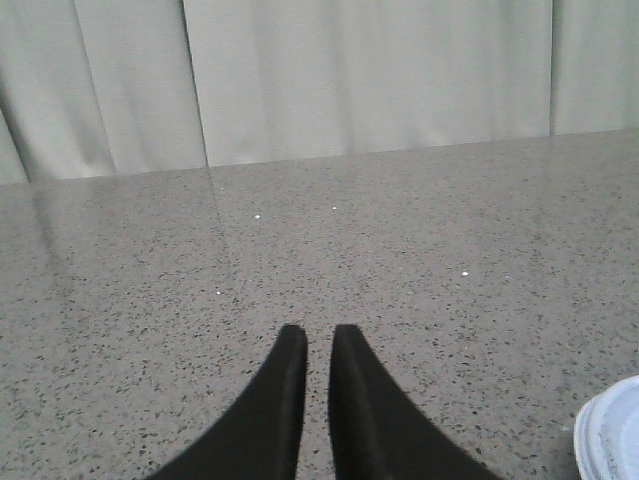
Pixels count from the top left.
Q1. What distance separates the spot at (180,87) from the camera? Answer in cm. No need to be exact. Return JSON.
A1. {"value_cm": 58}

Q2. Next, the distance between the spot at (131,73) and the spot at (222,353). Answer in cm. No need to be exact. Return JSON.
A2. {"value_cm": 42}

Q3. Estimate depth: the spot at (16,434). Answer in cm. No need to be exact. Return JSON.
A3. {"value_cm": 23}

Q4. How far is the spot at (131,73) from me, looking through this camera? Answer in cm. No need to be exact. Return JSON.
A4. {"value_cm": 57}

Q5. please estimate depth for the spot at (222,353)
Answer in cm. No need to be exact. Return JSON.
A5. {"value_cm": 28}

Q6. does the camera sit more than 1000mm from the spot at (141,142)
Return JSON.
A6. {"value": false}

